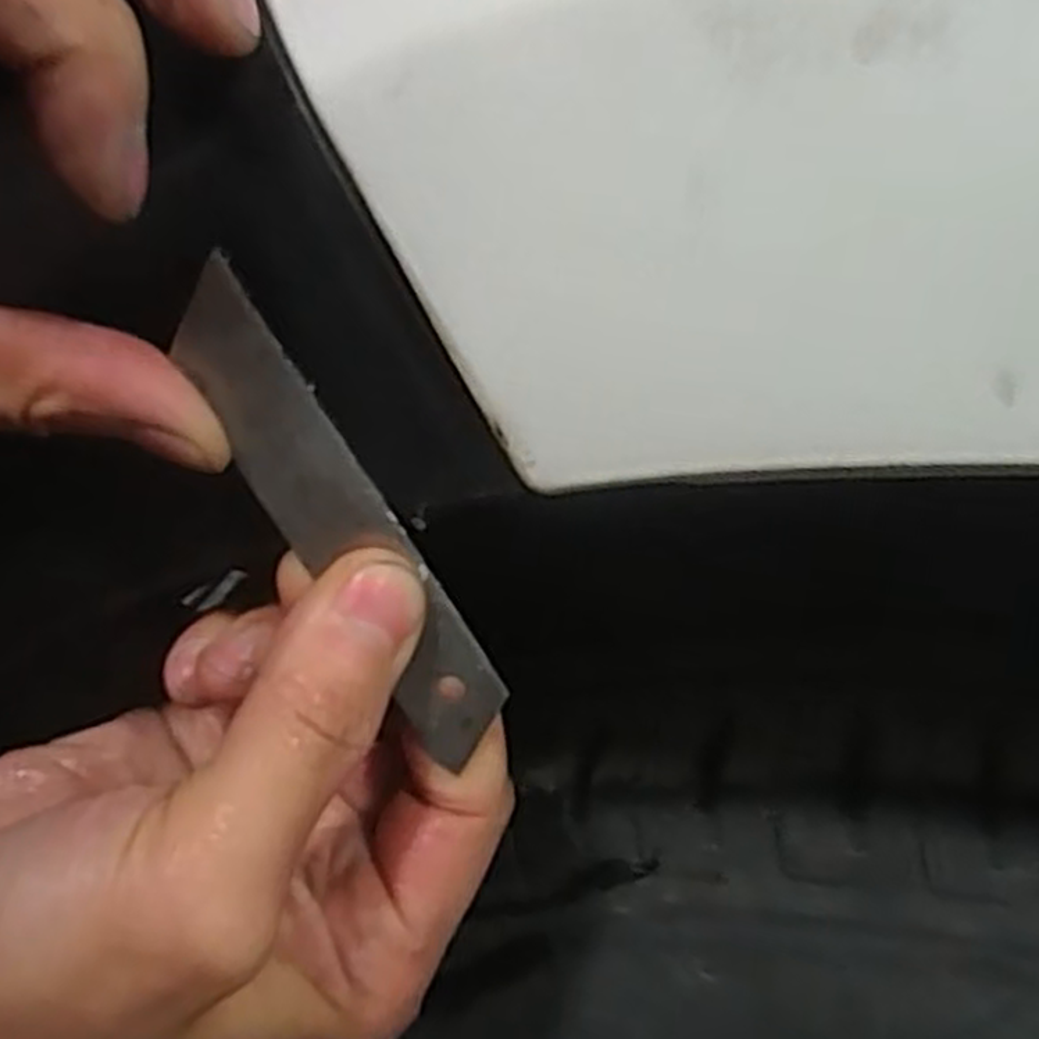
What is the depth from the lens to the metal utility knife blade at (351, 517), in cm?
17.4
